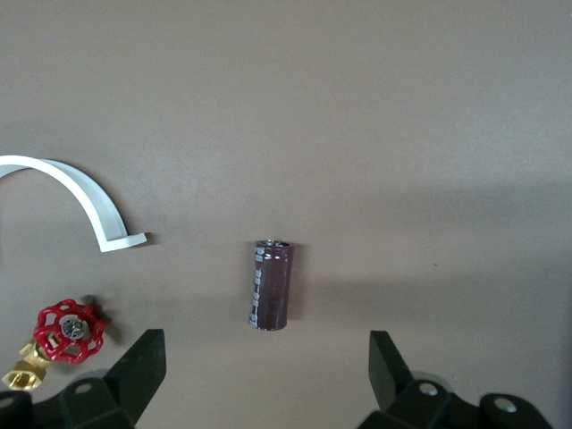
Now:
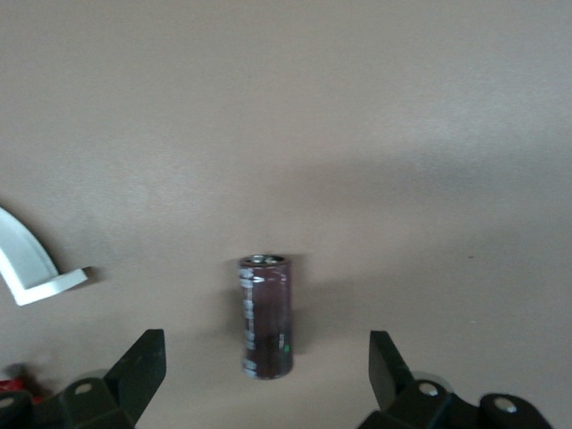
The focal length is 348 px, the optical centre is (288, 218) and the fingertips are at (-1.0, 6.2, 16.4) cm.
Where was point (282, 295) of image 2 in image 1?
[284, 271]
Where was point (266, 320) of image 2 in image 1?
[269, 287]
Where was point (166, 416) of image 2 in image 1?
[189, 351]
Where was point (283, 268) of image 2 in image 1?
[287, 251]
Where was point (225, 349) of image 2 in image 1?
[237, 304]
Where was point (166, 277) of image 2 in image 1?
[202, 247]
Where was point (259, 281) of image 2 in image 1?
[268, 258]
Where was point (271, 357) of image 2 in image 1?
[270, 314]
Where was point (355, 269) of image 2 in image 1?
[344, 262]
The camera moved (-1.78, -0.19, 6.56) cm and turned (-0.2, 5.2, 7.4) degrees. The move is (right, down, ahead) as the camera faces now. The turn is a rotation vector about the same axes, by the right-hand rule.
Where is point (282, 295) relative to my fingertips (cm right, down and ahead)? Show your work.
Same point in image 1: (284, 271)
Lens distortion: small
Without the rotation = (284, 271) rotated by (0.2, -5.2, -7.4) degrees = (259, 272)
Shift in x = 259 - 282 = -23 px
Pixels from centre = 259 - 288 = -29 px
Depth = (focal length × move right - pixels from centre × move ahead) / shift = (348 × (-1.78) - (-29) × 6.56) / (-23) = (-619.44 - (-190.24)) / (-23) = -429.2 / (-23) = 18.7 cm
Right of the camera = (x - centre x) × depth / focal length = (282 - 288) × 18.7 / 348 = -0.3 cm
Down from the camera = (y - centre y) × depth / focal length = (295 - 218) × 18.7 / 348 = 4.1 cm
From the fingertips = (right, down, depth) - fingertips = (-0.3, 4.1, 18.7) - (-1.0, 6.2, 16.4) = (0.7, -2.1, 2.3) cm
Between the fingers? no
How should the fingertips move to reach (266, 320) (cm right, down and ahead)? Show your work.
Same point in image 1: (269, 287)
Lens distortion: small
Without the rotation = (269, 287) rotated by (0.2, -5.2, -7.4) degrees = (246, 290)
Shift in y = 290 - 320 = -30 px
Pixels from centre = 290 - 218 = 72 px
Depth = (focal length × move down - pixels from centre × move ahead) / shift = (348 × (-0.19) - 72 × 6.56) / (-30) = (-66.12 - 472.32) / (-30) = -538.44 / (-30) = 17.9 cm
Right of the camera = (x - centre x) × depth / focal length = (266 - 288) × 17.9 / 348 = -1.1 cm
Down from the camera = (y - centre y) × depth / focal length = (320 - 218) × 17.9 / 348 = 5.2 cm
From the fingertips = (right, down, depth) - fingertips = (-1.1, 5.2, 17.9) - (-1.0, 6.2, 16.4) = (-0.1, -1.0, 1.5) cm
Between the fingers? no
